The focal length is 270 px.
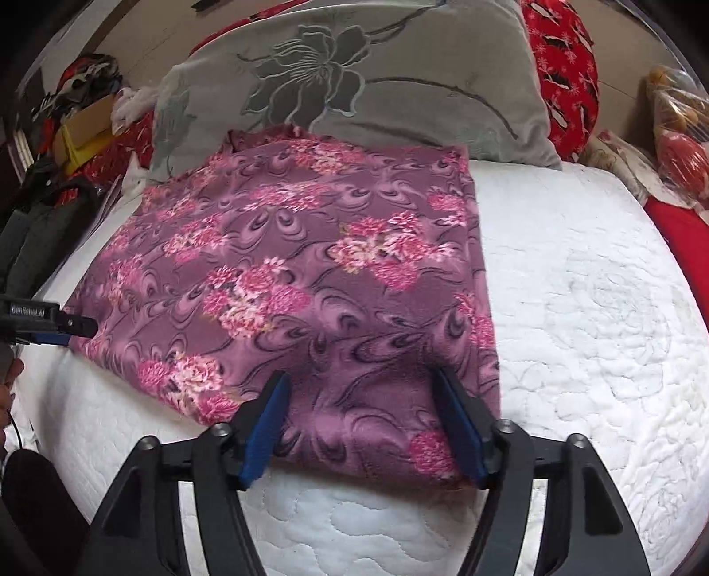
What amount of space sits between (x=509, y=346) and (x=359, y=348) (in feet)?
0.255

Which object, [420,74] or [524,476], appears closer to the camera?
[524,476]

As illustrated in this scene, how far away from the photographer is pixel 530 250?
0.162 m

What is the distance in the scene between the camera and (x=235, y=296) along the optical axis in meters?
0.143

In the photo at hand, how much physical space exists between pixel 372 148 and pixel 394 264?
0.175 metres

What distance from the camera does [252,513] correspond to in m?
0.091

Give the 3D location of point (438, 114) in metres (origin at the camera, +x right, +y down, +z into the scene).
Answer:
(0.083, -0.194, 0.225)

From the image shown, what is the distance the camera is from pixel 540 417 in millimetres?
100

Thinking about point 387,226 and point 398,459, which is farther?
point 387,226

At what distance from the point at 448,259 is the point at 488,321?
0.041 m

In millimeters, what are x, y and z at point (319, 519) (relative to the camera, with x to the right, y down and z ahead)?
(-16, 93, 89)

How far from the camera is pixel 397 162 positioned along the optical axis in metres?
0.220

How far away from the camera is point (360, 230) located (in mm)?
163

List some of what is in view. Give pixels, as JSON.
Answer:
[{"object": "plastic bag", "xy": [678, 133]}, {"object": "white quilted mattress", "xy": [598, 310]}, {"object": "red patterned cushion", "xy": [563, 67]}]

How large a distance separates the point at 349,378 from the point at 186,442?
0.234 ft

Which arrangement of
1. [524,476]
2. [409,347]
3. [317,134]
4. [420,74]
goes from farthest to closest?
[317,134] > [420,74] > [409,347] > [524,476]

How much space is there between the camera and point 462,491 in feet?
0.287

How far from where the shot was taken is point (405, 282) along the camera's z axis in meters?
0.138
